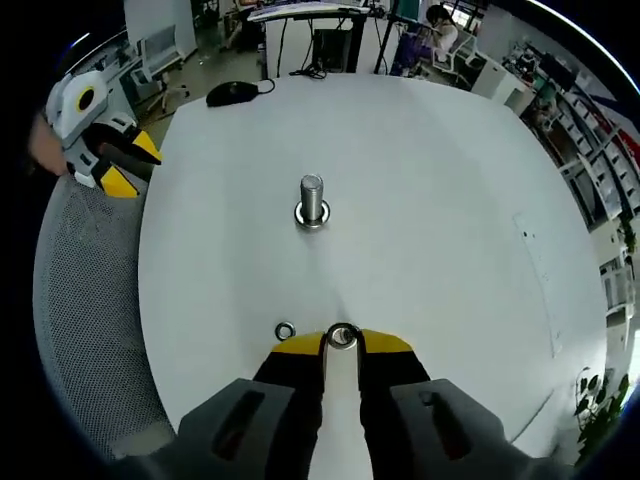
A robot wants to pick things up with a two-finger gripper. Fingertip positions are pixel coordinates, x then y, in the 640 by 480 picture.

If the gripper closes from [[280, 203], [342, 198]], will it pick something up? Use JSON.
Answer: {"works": true}

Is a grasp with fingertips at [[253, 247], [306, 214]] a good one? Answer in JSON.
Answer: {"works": false, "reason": "finger_hits_object"}

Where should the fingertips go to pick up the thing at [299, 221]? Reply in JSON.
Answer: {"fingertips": [[290, 202], [333, 201]]}

